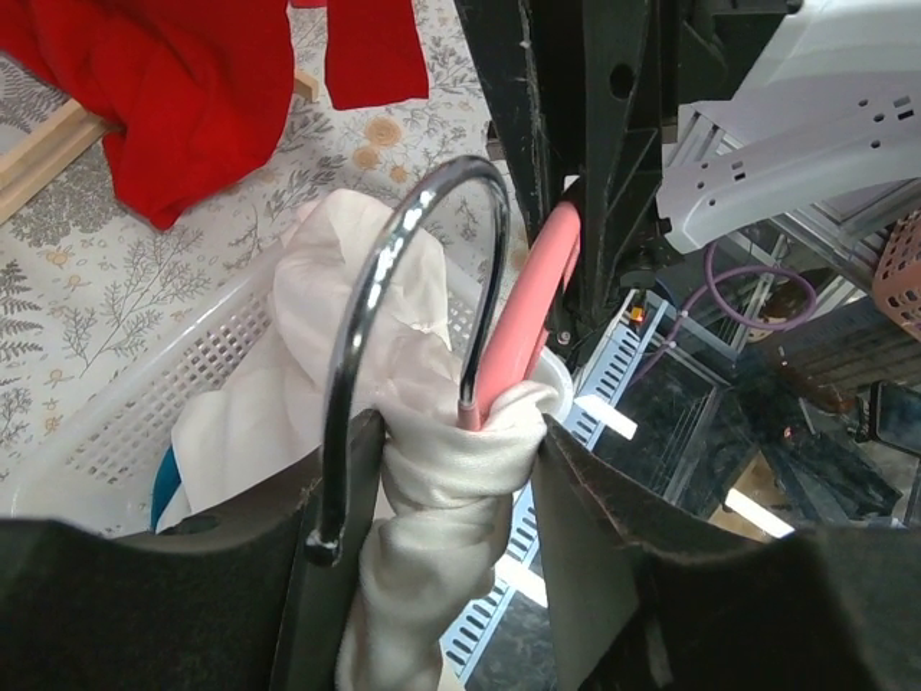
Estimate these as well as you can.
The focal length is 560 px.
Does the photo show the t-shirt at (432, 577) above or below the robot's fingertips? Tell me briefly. In the photo, the t-shirt at (432, 577) is below the robot's fingertips.
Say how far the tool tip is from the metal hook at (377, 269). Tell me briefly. Measured from the fingertips, the metal hook at (377, 269) is 7.7 centimetres away.
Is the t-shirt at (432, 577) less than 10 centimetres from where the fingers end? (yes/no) Yes.
